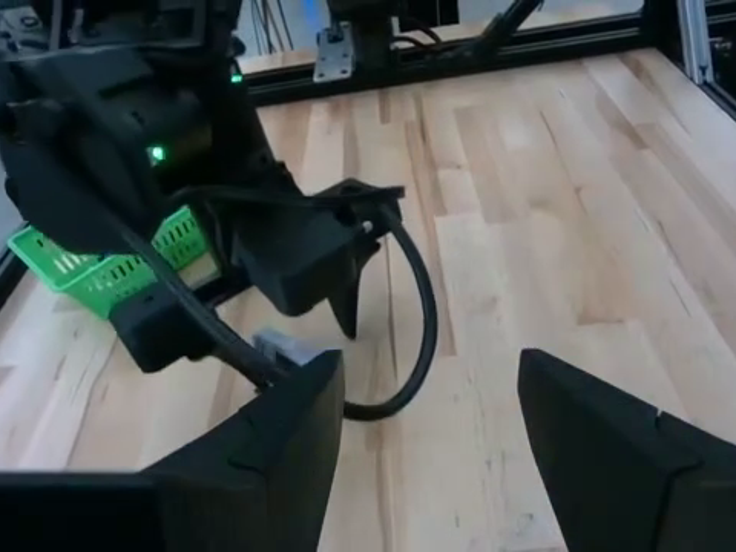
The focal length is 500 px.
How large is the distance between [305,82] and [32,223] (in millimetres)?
518

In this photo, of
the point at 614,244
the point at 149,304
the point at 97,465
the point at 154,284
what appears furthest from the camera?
the point at 614,244

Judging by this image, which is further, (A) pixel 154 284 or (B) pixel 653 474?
(A) pixel 154 284

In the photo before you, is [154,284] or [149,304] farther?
[154,284]

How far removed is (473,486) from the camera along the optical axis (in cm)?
28.1

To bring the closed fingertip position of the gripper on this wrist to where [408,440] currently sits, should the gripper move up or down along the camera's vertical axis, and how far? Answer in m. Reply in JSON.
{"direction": "down", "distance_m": 0.083}

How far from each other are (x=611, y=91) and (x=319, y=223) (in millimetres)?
461

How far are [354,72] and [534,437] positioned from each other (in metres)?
0.630

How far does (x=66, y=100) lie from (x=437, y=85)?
1.730 feet

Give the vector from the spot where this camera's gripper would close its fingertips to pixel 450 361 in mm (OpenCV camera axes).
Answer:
(42, 39, 234)

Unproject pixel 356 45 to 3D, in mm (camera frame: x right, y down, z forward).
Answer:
(-14, -295, 637)

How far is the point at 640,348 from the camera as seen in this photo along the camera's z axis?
0.323 meters

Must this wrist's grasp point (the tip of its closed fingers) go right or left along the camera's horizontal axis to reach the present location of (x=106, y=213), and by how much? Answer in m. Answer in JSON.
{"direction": "left", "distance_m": 0.117}

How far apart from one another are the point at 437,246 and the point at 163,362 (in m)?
0.243

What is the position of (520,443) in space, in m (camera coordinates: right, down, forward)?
(0.092, 0.101, 0.293)

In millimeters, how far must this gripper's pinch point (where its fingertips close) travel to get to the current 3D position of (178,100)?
174

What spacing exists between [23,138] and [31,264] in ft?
0.875

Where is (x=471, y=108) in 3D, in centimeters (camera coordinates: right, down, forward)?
(12.3, -19.8, 58.2)

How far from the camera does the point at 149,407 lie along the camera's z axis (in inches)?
14.22

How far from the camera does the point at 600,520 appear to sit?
7.2cm

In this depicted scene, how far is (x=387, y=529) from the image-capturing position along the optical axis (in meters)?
0.274

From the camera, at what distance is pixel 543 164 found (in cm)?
48.5

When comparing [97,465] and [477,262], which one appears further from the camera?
[477,262]

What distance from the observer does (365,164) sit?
0.535m

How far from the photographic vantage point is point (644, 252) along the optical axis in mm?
382

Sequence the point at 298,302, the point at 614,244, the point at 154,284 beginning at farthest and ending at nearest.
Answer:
the point at 614,244 → the point at 154,284 → the point at 298,302

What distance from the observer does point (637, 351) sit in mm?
321
